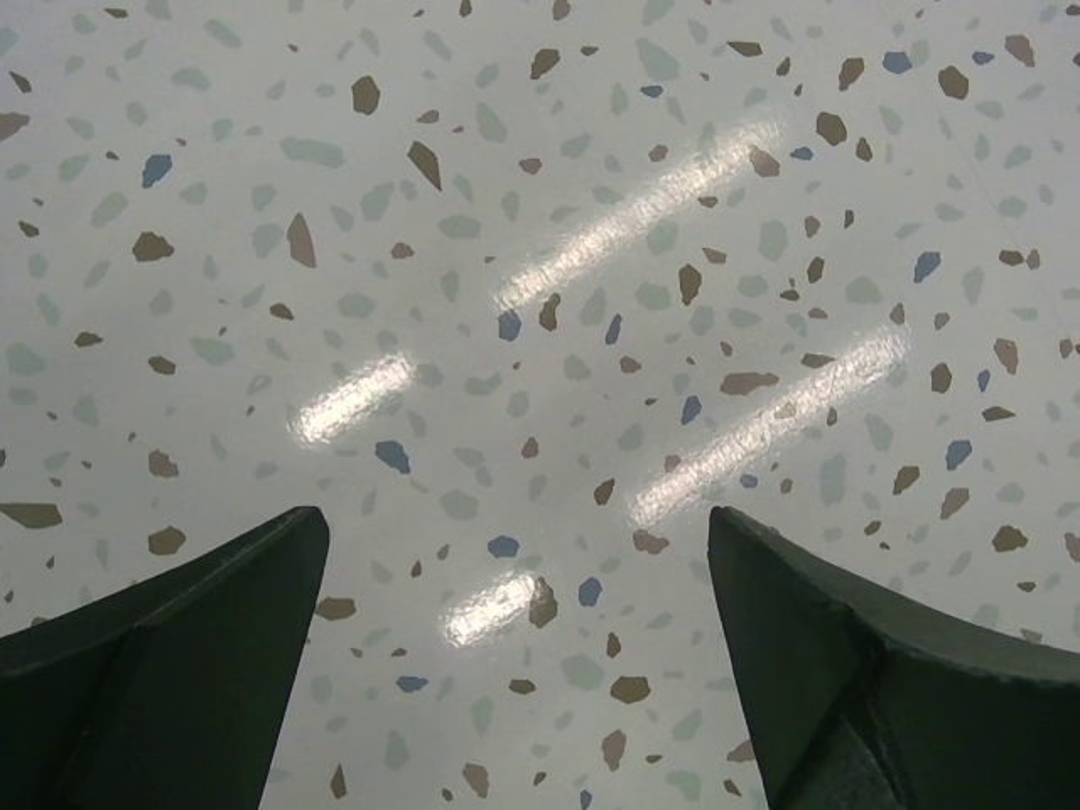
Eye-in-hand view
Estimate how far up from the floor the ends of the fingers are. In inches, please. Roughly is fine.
8
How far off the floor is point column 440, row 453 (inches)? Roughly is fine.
0
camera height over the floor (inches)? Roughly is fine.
13
